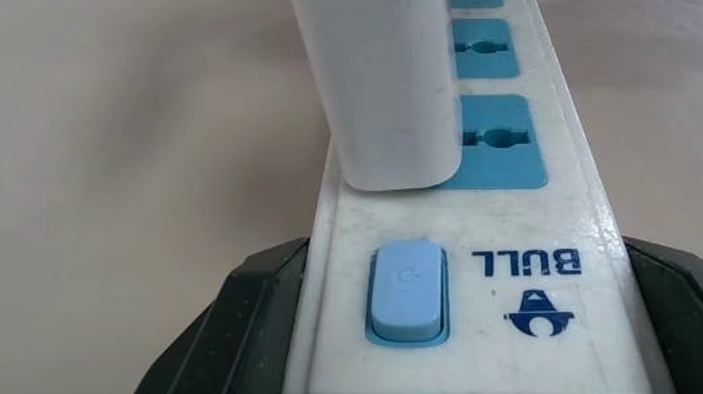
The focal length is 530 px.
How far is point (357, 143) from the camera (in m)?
0.10
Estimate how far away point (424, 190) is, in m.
0.10
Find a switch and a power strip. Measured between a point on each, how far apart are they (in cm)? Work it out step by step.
Switch: at (404, 307), depth ≈ 8.1 cm
Power strip: at (539, 370), depth ≈ 7.6 cm
Gap in the image plane ≈ 2.1 cm
Depth gap = 8.1 − 7.6 = 0.5 cm
Straight-line distance = √(gap in the image plane² + depth gap²) = √(2.1² + 0.5²) = 2.2 cm
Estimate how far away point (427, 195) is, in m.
0.10
